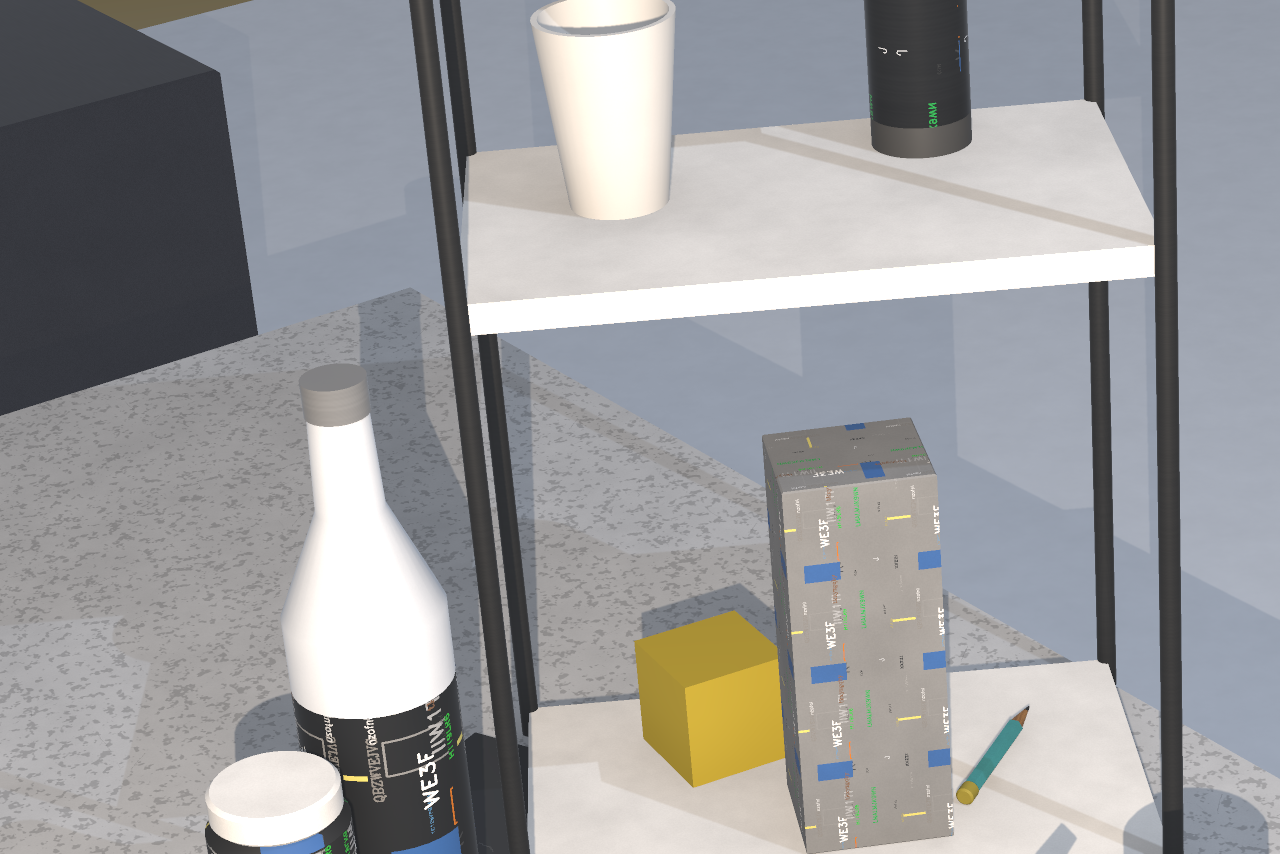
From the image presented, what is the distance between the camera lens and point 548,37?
140.0 cm

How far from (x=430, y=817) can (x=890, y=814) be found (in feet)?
0.76

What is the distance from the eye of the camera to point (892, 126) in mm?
1474

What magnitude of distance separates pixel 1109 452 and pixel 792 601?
0.24 metres

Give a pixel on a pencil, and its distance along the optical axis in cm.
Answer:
(991,759), 156.6 cm

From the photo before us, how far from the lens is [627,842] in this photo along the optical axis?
153.9 cm

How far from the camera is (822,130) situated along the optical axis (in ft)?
5.00

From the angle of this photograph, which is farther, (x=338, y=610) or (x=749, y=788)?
(x=749, y=788)

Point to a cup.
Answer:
(610, 101)

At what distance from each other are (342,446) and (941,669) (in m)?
0.31

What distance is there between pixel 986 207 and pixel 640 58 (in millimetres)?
170

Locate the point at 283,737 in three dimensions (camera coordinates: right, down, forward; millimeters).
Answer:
(-193, 168, 1693)

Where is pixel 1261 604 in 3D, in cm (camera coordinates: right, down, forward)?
(71.5, 20.4, 359.7)

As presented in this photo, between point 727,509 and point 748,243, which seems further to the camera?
point 727,509

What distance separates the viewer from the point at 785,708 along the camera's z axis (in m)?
1.54

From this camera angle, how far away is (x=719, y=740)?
157.7 centimetres

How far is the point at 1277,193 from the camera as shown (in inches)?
187.10

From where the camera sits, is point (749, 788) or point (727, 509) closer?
point (749, 788)

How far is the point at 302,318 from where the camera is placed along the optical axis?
4.62 m
